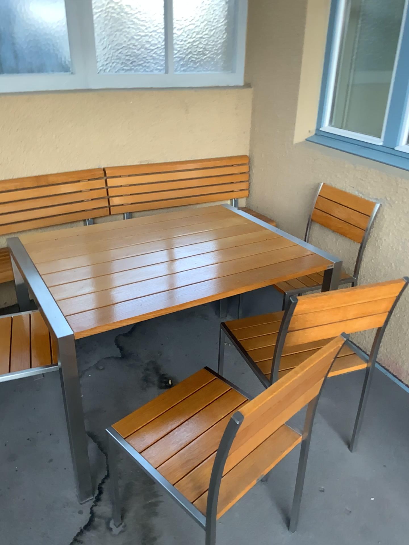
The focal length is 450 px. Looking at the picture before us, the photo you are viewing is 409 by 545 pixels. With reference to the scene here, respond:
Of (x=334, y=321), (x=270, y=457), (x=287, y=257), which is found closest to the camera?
(x=270, y=457)

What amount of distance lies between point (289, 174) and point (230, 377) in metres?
1.39

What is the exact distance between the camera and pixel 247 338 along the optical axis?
1.89 metres

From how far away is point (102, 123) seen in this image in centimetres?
284

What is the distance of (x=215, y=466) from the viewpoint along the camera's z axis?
3.72 ft

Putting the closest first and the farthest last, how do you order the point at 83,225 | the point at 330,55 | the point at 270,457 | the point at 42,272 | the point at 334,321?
the point at 270,457 < the point at 334,321 < the point at 42,272 < the point at 83,225 < the point at 330,55

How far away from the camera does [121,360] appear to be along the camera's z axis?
244 centimetres

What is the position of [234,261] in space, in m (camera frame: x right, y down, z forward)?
(0.13, -0.02, 1.87)

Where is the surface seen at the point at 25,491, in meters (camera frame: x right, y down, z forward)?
(-0.67, 0.85, 1.71)

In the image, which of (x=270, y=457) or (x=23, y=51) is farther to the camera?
(x=23, y=51)

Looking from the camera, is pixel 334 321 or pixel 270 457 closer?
pixel 270 457

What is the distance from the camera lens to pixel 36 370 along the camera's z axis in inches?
66.5

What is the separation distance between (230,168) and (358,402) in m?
1.90

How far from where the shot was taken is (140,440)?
4.48 feet

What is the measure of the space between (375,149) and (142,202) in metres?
1.50

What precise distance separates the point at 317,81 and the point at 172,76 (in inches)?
37.9

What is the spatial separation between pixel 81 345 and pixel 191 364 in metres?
0.62

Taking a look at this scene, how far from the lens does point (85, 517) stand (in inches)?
63.8

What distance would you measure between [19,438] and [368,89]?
2.95 meters

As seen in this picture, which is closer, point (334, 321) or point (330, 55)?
point (334, 321)

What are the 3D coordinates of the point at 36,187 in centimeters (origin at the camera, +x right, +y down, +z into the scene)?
(-100, -47, 269)

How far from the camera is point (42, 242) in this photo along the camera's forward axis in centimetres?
201

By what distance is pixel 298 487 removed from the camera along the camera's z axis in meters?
1.69
